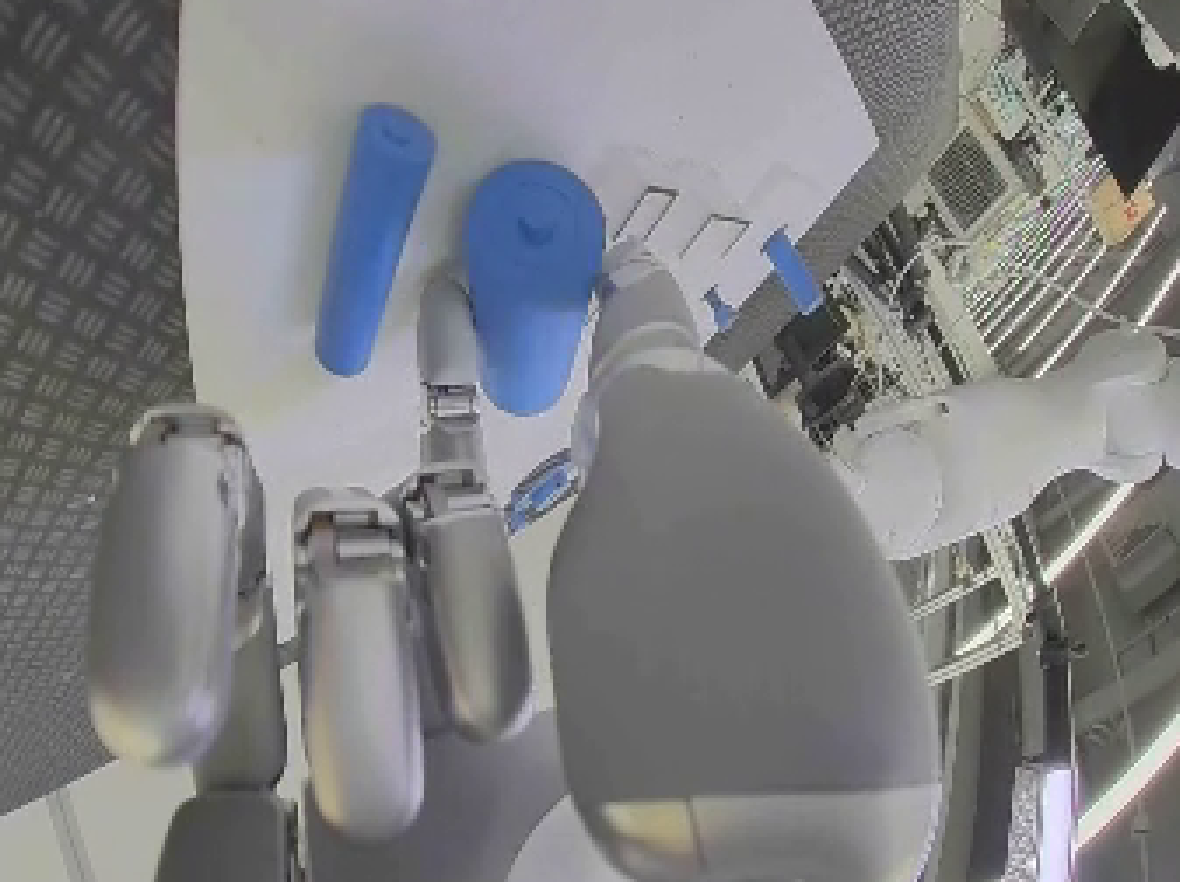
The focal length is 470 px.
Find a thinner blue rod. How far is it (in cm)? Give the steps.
Position in the image: (372, 236)
Endpoints: (340, 376), (402, 110)
Span in the image = √((402 − 340)² + (376 − 110)²) = 273 px
Physical span ≈ 4.9 cm
Depth = focal length × physical span ÷ span in the image = 470 × 4.9 ÷ 273 = 8.4 cm
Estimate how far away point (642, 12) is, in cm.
9.2
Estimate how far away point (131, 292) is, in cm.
7.0
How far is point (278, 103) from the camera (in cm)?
6.3
